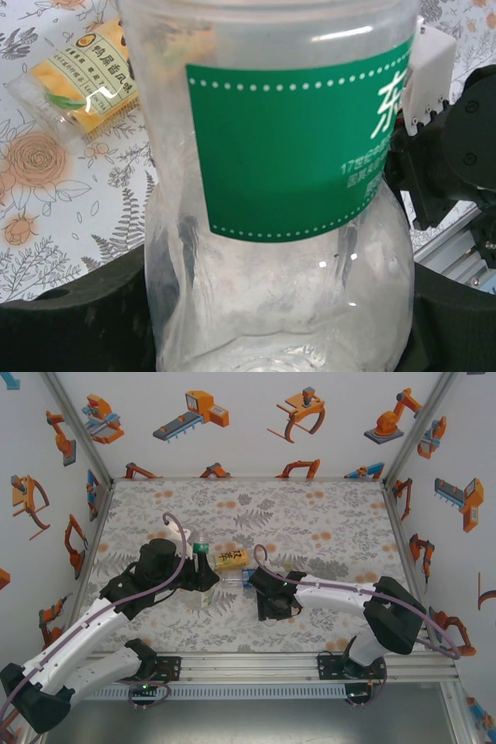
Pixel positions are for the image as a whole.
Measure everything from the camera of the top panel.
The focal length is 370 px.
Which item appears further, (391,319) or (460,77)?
(460,77)

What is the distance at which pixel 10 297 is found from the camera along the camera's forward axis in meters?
0.28

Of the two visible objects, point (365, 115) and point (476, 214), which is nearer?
point (365, 115)

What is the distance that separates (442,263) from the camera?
1.425ft

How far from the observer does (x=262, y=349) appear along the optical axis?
8.7 cm

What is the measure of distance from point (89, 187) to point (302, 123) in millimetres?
277

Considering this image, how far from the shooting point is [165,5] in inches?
2.56

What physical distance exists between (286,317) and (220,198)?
33 mm

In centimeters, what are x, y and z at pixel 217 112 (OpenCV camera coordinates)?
(-0.6, -1.4, 6.7)

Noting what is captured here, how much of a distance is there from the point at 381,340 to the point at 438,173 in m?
0.20

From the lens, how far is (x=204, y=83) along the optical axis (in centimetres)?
6.5

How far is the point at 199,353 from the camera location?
91 millimetres

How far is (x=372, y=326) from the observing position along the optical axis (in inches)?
3.21

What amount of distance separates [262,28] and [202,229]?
0.05m

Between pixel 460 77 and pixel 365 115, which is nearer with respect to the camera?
pixel 365 115

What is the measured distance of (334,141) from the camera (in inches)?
2.76

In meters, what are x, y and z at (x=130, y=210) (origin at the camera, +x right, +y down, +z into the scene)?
(-0.099, 0.020, 0.315)
